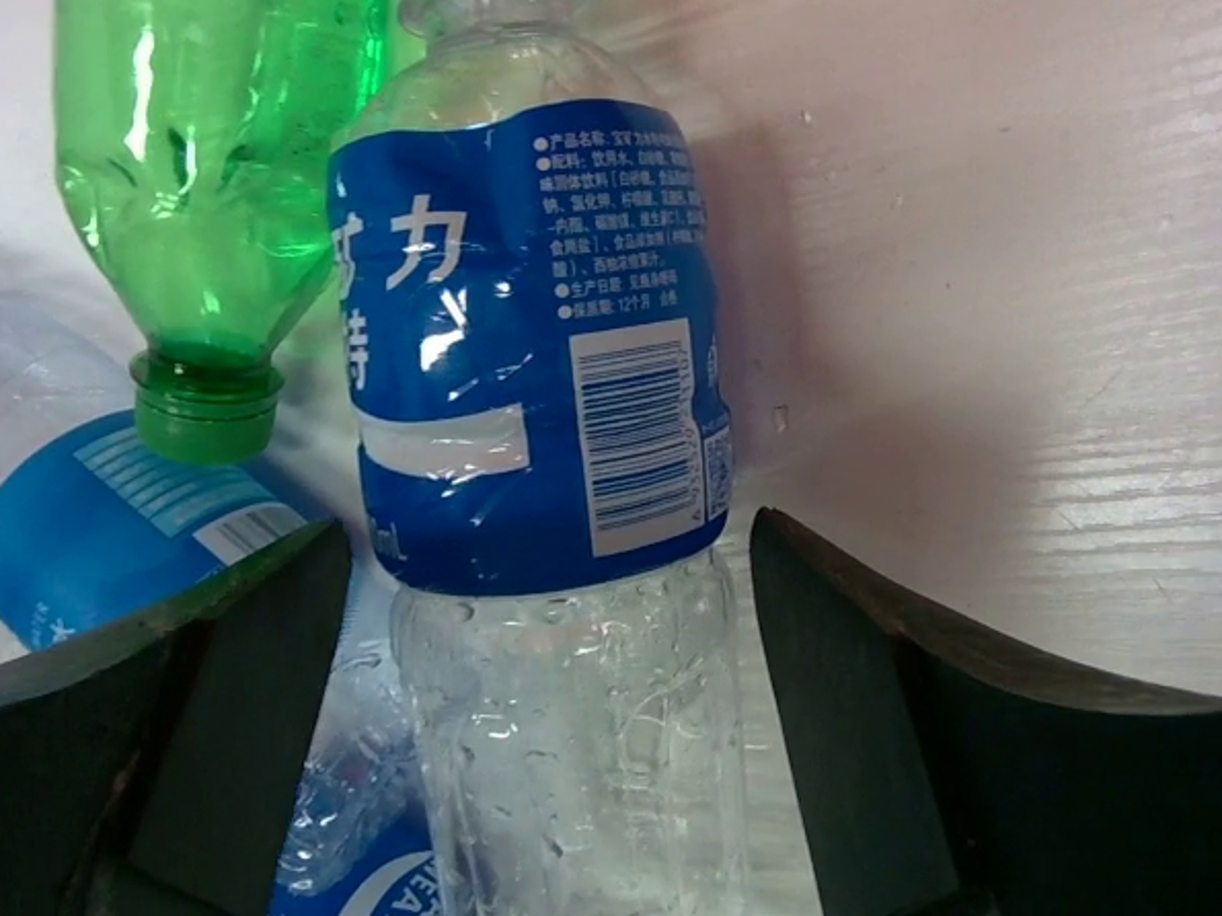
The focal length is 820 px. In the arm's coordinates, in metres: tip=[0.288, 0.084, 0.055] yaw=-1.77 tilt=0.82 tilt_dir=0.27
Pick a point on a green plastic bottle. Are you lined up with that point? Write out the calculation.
Green plastic bottle: at (218, 52)
Going straight down, the gripper lands at: (548, 534)
Gap right in the image ~ -0.052 m
Gap up in the image ~ 0.086 m
Image right, in the arm's axes = (cos(yaw), sin(yaw)) = (cos(-1.77), sin(-1.77)) = (-0.198, -0.980)
Image up, in the arm's axes = (-sin(yaw), cos(yaw)) = (0.980, -0.198)
Move = gap right * image right + gap up * image up = -0.052 * (-0.198, -0.980) + 0.086 * (0.980, -0.198) = (0.095, 0.034) m
Goal = tip + move = (0.288, 0.084) + (0.095, 0.034) = (0.383, 0.118) m
Length of the move = sqrt(0.095**2 + 0.034**2) = 0.101 m
Lined up (within 0.02 m)? 0.101 >= 0.02, so no
